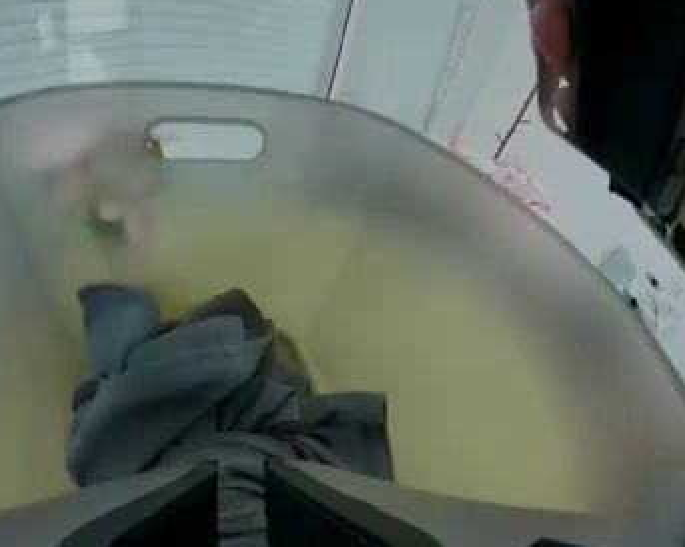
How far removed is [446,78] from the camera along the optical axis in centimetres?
131.7

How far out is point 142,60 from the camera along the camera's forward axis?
1.048ft

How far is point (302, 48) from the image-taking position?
0.57 metres

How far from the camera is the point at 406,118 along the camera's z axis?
48.36 inches

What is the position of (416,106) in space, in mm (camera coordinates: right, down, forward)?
(332, -682, 1237)

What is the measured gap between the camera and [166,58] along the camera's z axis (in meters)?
0.35

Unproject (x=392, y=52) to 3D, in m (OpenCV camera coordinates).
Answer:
(0.185, -0.652, 0.847)

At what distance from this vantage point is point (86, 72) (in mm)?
261

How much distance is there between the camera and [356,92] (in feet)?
2.69

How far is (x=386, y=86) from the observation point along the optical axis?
3.094 ft

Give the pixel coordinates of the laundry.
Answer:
(200, 392)
